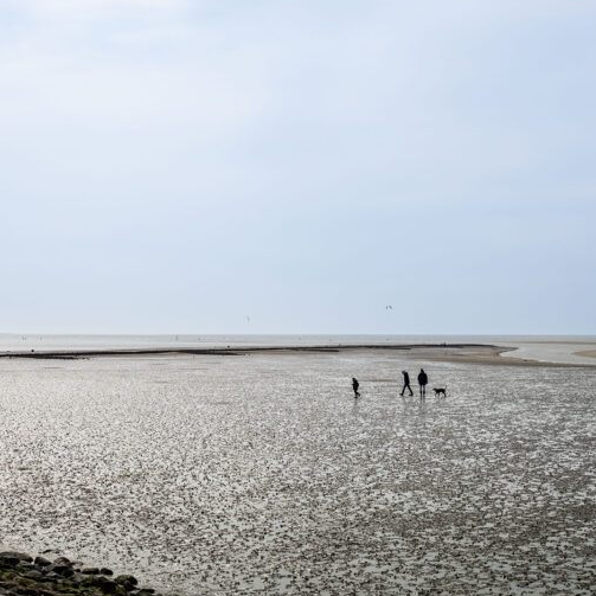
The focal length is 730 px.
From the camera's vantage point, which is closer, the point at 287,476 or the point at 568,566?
the point at 568,566

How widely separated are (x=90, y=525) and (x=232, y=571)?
5203 millimetres

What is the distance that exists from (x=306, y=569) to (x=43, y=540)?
6493 mm

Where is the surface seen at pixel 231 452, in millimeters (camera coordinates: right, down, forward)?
(-2639, 6134, 28715)

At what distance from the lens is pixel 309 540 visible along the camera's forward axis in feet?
54.4

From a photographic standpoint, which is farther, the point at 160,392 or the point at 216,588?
the point at 160,392

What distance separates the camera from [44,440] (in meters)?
31.9

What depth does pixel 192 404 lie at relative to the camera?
153ft

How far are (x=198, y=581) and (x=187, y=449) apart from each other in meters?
15.5

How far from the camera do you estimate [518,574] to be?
14182 mm

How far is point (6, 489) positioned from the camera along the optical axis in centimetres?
2196

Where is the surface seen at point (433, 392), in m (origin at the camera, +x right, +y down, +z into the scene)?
(10.08, 7.11, 54.53)

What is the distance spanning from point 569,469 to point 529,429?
33.2ft

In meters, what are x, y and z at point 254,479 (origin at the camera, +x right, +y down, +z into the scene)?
(-1.42, 5.89, 23.44)

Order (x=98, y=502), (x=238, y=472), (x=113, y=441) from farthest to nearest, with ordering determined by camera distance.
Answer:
(x=113, y=441) > (x=238, y=472) > (x=98, y=502)

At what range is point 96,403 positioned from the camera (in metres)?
47.3

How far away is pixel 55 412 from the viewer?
42.2 metres

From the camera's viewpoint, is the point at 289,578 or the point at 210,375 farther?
the point at 210,375

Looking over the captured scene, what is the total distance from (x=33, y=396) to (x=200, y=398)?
12.7 m

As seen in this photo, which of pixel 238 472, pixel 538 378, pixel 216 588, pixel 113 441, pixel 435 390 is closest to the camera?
pixel 216 588

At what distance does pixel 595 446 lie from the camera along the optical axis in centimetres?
2945

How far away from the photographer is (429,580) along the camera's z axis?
13950 millimetres

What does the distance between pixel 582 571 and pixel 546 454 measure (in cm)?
1381
